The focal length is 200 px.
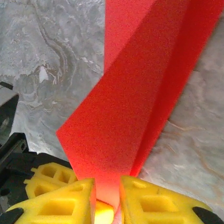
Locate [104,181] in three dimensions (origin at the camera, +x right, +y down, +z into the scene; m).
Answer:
(-0.005, 0.045, 0.129)

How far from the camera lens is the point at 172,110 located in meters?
0.113

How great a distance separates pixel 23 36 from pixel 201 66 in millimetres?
229

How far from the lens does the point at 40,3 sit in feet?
0.692

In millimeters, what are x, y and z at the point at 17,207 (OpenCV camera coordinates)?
(-31, 31, 64)

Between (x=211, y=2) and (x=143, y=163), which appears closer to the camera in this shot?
(x=211, y=2)

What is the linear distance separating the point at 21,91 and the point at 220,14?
0.249m

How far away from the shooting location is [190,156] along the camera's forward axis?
10.9cm

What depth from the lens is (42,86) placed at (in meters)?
0.223

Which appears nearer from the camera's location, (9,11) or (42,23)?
(42,23)

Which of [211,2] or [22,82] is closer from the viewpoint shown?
[211,2]

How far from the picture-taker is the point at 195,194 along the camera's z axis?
0.108 m

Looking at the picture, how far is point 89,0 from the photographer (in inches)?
6.09

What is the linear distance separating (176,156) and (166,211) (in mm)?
46

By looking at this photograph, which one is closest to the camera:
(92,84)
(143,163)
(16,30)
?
(143,163)

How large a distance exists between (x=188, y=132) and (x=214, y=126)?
14 millimetres

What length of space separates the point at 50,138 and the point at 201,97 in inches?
6.62

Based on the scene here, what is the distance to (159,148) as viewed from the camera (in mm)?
122

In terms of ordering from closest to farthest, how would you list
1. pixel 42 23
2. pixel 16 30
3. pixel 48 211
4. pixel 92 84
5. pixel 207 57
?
1. pixel 48 211
2. pixel 207 57
3. pixel 92 84
4. pixel 42 23
5. pixel 16 30

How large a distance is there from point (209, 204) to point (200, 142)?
3.2cm

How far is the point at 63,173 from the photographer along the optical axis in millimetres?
153

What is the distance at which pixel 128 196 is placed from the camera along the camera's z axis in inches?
2.82

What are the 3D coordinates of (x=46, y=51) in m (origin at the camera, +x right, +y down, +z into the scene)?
(-0.070, -0.064, 0.211)
